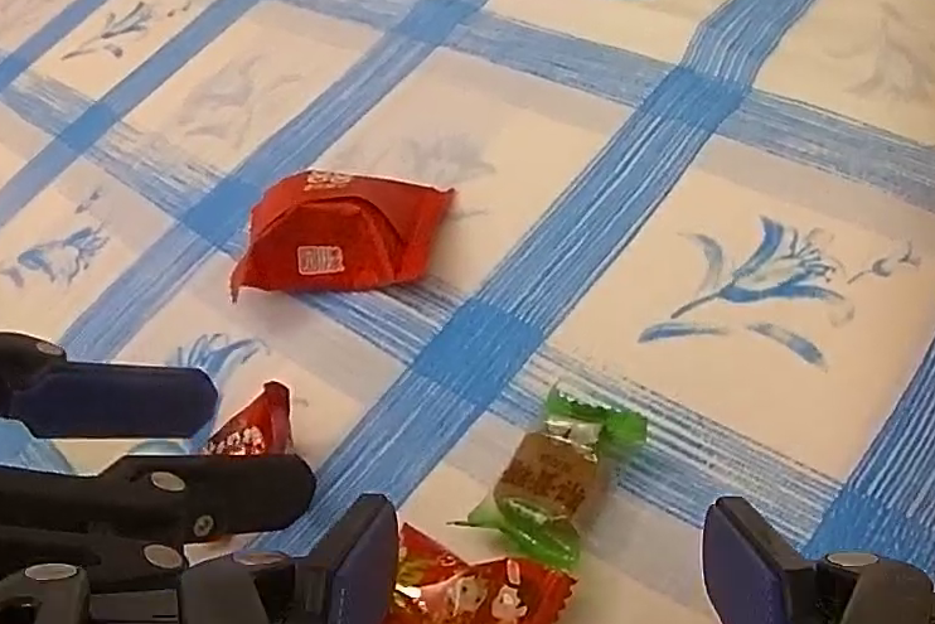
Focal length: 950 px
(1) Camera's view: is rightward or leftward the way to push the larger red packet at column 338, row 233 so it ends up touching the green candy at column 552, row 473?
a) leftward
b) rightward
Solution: b
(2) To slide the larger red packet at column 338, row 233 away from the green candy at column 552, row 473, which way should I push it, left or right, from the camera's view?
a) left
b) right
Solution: a
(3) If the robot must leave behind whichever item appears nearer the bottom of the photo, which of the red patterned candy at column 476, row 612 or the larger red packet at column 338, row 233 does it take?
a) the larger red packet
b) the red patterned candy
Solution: a
